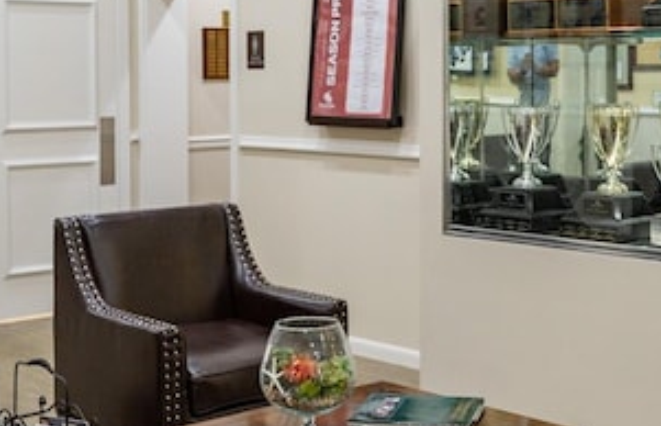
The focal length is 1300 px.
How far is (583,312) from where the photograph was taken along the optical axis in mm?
4462

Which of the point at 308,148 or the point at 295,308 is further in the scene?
the point at 308,148

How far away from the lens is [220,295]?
489 cm

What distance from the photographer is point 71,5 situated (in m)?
7.38

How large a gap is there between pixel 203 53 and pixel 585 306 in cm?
483

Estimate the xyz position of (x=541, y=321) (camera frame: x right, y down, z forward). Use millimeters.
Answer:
(746, 385, 4587)

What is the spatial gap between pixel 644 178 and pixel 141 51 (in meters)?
3.96

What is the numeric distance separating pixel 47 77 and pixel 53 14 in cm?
36

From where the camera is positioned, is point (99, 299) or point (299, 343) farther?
point (99, 299)

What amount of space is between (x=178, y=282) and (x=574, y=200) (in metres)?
1.46

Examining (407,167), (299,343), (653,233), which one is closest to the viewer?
(299,343)

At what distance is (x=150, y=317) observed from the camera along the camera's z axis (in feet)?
15.4

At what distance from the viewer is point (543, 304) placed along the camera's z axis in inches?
180

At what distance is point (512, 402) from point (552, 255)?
1.89ft

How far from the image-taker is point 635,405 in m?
4.33

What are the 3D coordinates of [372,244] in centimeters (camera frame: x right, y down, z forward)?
(20, 15, 632)

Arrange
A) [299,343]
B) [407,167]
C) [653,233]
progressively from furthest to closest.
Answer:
[407,167], [653,233], [299,343]

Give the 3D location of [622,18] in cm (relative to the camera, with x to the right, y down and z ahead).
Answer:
(100, -67, 444)

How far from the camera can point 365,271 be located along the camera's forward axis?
6382mm

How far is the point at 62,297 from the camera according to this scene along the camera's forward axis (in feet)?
15.3

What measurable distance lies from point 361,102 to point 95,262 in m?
2.03

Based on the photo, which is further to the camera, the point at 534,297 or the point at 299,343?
the point at 534,297

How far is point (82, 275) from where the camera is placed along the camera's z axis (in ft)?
15.0
